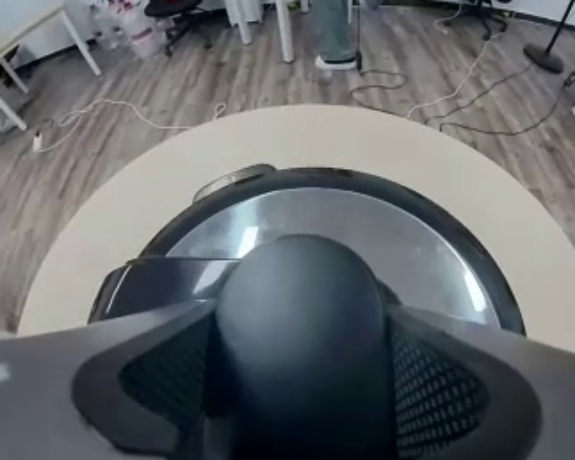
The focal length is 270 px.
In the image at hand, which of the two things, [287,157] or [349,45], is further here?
[349,45]

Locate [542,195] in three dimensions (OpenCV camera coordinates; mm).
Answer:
(1363, -128, 1096)

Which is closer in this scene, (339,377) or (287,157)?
(339,377)

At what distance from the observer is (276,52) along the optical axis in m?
1.81

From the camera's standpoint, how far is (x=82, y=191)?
4.882 ft

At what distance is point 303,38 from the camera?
6.075ft

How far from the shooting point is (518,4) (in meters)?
1.65

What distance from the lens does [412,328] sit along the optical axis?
96 mm

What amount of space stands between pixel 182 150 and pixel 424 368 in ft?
1.80

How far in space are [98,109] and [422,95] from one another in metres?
2.48

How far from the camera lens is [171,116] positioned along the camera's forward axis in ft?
5.45

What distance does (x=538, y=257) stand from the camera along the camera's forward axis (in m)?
0.35

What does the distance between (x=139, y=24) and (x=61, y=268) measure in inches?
98.88

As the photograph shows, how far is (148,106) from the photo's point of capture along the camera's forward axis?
1750mm

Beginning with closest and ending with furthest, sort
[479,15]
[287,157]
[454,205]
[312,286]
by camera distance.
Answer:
[312,286]
[454,205]
[287,157]
[479,15]

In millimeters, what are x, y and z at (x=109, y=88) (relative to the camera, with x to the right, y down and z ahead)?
(-1609, -1184, 1939)

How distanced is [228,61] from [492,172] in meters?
2.07

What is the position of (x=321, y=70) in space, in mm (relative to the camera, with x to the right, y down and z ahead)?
(231, -1107, 1654)

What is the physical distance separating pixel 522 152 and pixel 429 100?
2.141 feet

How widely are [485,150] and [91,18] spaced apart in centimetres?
379.6

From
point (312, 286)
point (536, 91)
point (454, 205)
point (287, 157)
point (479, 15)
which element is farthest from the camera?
point (479, 15)

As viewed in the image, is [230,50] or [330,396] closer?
[330,396]

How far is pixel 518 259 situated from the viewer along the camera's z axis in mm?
354
